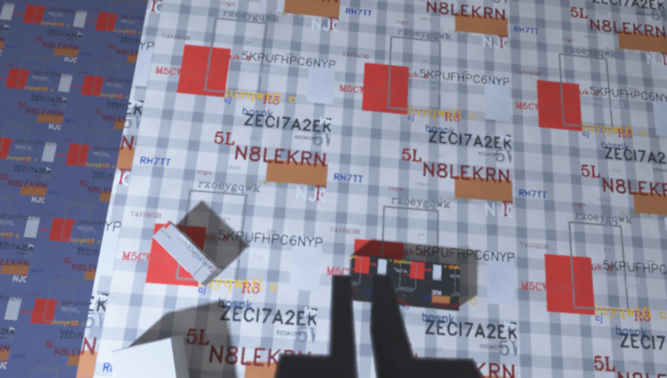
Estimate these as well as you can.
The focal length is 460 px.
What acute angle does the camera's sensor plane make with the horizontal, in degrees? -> 15°
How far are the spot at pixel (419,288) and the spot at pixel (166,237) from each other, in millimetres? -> 231 mm
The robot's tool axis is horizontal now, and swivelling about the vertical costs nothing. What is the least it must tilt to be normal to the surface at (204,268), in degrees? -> 90°
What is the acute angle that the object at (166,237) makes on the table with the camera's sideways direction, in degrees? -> 43°
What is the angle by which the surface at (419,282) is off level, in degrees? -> 0°
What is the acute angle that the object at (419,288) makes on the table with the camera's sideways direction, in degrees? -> 5°
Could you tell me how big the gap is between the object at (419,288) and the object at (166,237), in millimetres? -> 118 mm
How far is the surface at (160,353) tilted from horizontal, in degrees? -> 0°
